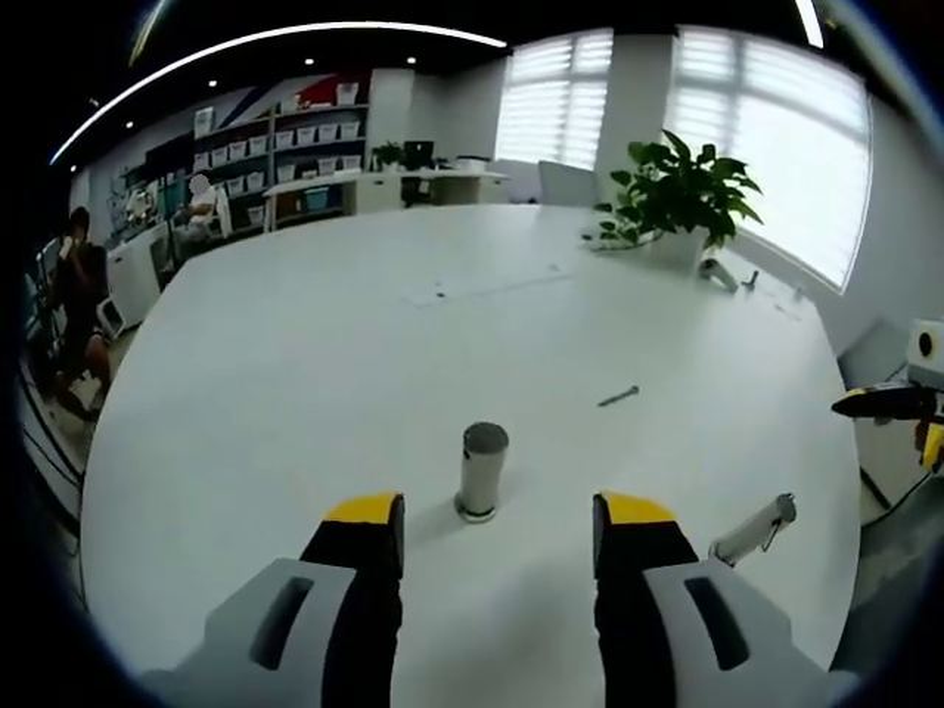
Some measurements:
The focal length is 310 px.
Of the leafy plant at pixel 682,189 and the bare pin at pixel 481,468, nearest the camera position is the bare pin.
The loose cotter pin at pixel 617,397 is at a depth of 10 inches.
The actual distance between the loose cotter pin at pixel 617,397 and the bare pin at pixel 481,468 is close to 7 inches.
